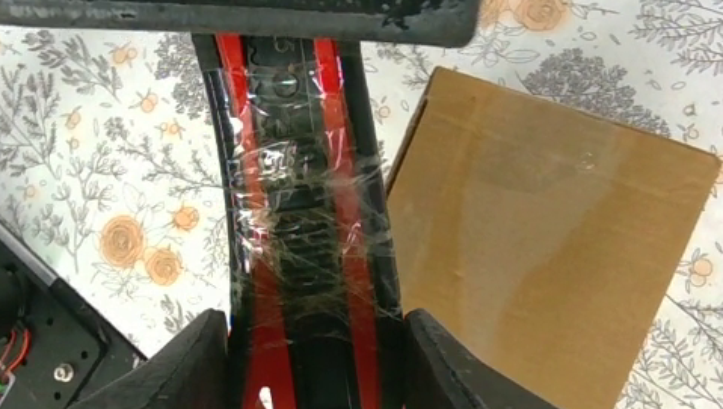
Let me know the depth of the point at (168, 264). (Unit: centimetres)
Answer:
46.9 centimeters.
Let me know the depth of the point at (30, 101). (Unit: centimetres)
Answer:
51.6 centimeters.
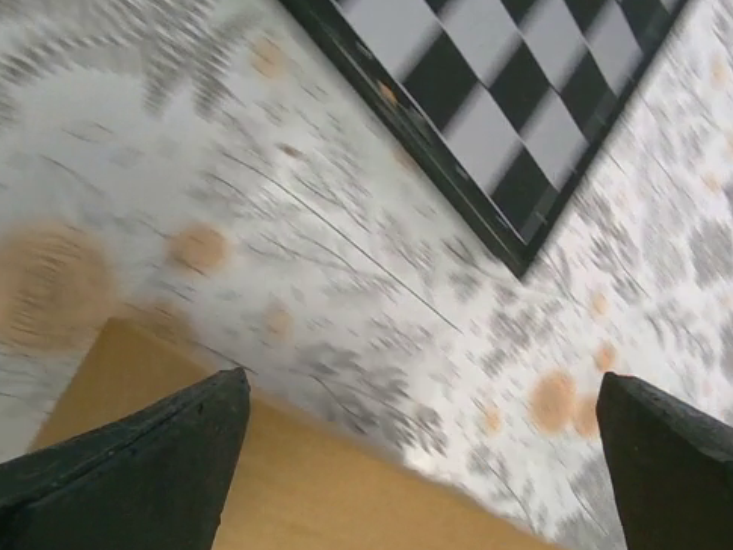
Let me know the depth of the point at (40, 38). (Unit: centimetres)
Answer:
22.5 centimeters.
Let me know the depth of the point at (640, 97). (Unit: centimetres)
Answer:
40.5 centimeters.
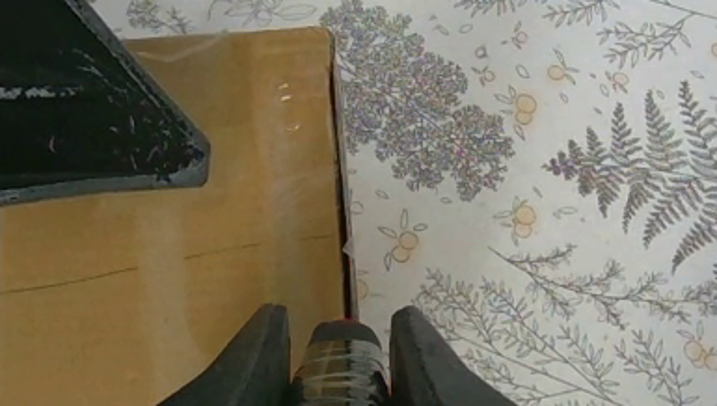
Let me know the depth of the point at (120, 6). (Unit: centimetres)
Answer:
44.7 centimeters.
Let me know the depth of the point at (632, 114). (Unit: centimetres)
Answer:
42.6 centimeters.
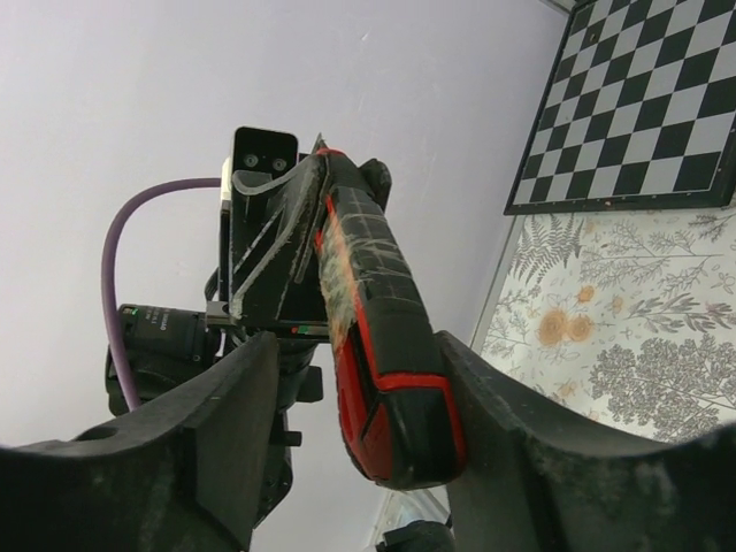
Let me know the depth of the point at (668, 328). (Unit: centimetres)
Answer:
44.7 centimeters.
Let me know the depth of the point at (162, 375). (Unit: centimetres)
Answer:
28.4 centimeters.
